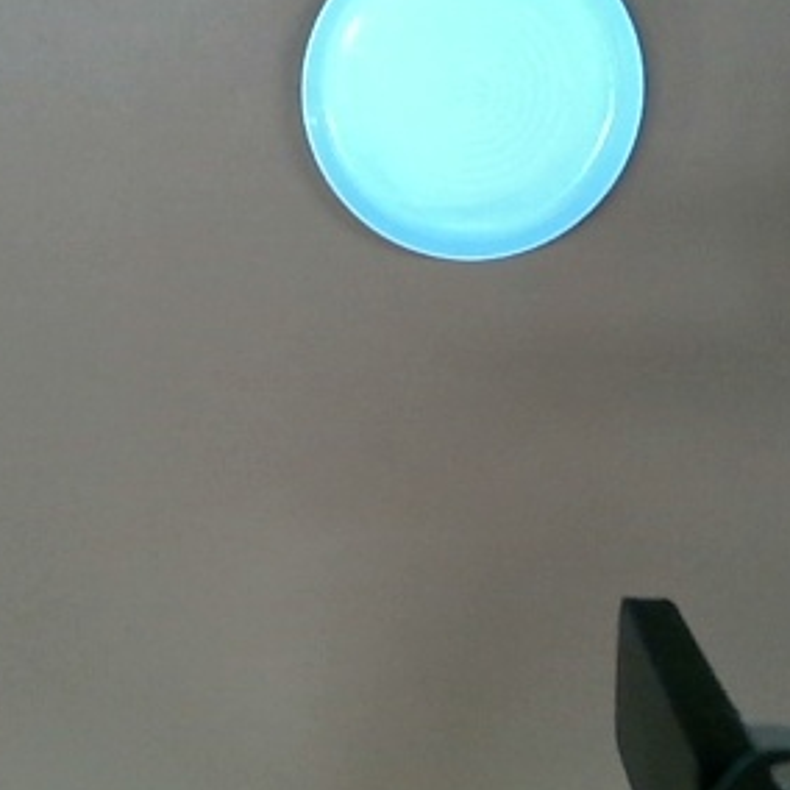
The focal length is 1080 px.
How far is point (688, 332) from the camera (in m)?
0.622
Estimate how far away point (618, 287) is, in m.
0.620
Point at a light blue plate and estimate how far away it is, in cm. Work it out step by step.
Pixel: (474, 65)
Endpoints: (304, 89), (641, 89)
Span in pixels = 641 - 304 = 337 px
Actual span ~ 18.4 cm
Depth = focal length * actual span / span in pixels = 1080 * 18.4 / 337 = 59.0 cm
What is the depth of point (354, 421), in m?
0.640
